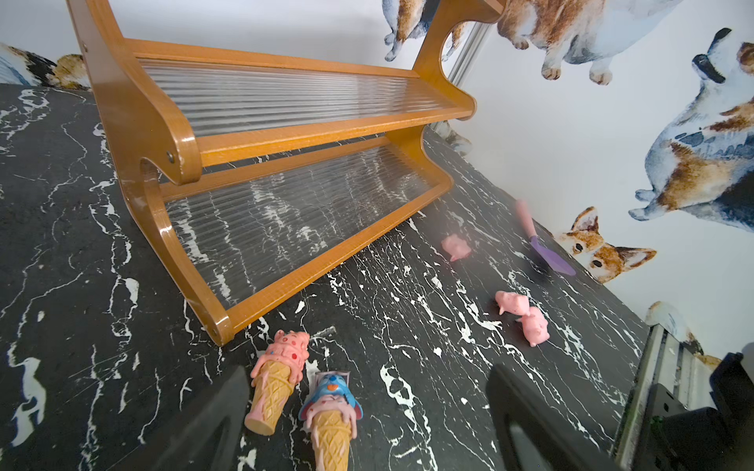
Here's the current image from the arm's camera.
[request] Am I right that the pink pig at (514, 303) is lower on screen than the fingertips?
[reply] no
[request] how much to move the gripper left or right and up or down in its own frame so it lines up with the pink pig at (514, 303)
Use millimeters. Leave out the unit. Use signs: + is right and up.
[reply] 210, -171
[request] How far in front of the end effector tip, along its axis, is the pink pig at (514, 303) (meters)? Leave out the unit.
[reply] 0.231
